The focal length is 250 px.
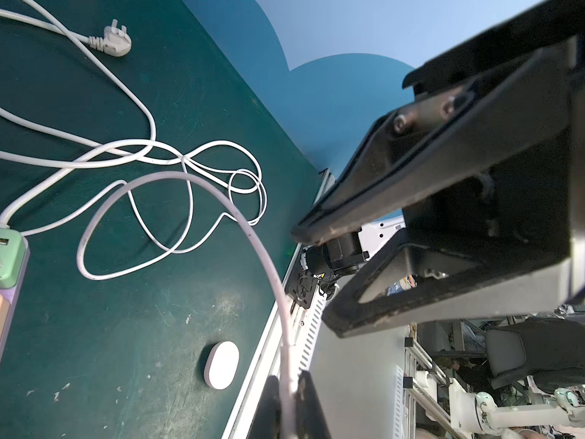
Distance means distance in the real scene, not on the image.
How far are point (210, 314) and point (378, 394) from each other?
1.614 feet

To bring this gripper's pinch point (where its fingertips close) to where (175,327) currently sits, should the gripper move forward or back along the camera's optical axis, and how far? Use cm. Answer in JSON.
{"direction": "forward", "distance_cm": 23.1}

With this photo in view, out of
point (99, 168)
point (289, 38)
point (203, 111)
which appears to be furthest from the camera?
point (289, 38)

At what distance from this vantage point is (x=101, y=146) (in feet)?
1.050

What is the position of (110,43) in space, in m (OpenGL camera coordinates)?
(-0.265, 0.238, -0.371)

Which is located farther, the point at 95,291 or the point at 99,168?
the point at 99,168

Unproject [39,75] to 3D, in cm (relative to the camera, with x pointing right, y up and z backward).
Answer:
(-31.3, 16.6, -31.0)

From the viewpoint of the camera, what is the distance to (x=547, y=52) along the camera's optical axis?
0.069 metres

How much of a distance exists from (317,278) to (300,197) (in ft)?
0.624

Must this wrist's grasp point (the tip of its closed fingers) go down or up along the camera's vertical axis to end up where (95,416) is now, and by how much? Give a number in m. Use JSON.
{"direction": "down", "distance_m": 0.138}

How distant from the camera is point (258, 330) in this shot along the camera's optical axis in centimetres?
41.1

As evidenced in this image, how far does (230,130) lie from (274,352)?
0.407 meters

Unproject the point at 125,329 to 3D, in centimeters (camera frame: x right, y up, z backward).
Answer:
(-20.3, -12.5, -28.4)

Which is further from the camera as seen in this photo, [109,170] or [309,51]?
[309,51]

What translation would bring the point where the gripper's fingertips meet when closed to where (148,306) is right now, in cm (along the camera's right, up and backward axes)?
(-18.6, -4.9, -21.8)

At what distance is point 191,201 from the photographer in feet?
1.301

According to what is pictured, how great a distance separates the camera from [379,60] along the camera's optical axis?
52.8cm

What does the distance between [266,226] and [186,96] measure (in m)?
0.266

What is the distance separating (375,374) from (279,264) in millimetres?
384

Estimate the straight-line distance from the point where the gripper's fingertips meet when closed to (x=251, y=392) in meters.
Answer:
0.343

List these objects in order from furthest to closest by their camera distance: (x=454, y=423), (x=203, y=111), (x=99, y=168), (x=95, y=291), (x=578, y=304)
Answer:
(x=454, y=423) → (x=203, y=111) → (x=99, y=168) → (x=95, y=291) → (x=578, y=304)

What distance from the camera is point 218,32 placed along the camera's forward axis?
56.2 cm

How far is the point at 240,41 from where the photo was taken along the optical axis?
567 millimetres

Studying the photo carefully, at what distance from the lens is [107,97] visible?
0.358 metres

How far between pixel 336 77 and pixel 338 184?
536 mm

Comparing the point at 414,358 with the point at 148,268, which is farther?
the point at 414,358

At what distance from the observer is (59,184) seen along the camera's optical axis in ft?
0.942
